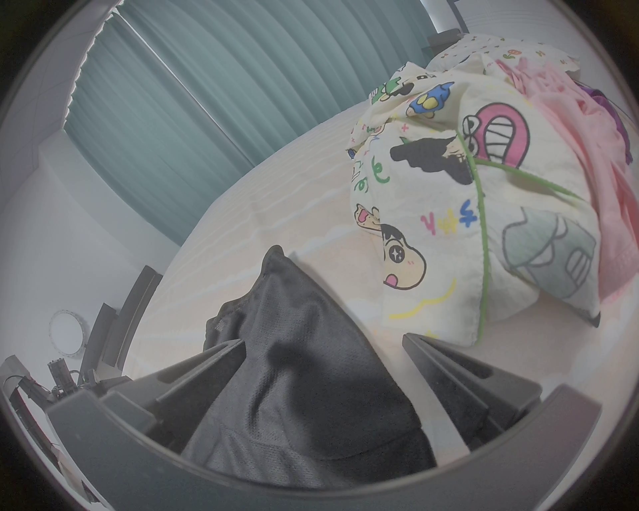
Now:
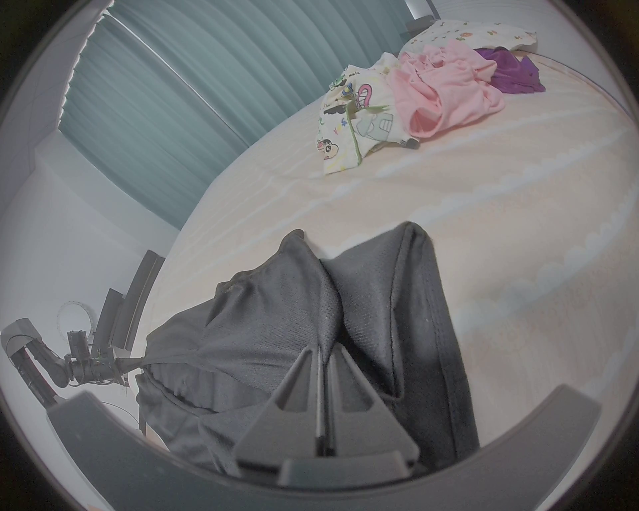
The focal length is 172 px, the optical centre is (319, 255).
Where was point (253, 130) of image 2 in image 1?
[259, 149]
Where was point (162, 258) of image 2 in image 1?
[159, 275]
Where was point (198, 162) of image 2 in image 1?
[200, 178]
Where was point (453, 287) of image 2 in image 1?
out of view
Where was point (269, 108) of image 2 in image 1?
[278, 125]
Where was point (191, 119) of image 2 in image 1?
[194, 133]
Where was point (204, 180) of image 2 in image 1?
[206, 197]
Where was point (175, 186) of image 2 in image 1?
[176, 201]
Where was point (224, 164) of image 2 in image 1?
[227, 183]
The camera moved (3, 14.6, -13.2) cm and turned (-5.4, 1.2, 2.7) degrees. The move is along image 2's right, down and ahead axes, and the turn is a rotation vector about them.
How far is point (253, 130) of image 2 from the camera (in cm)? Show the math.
In image 1: (259, 149)
Lens distortion: too large to triangulate
Depth ≈ 123.2 cm
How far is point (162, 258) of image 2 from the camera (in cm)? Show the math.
In image 1: (159, 275)
Lens distortion: too large to triangulate
Depth ≈ 167.4 cm
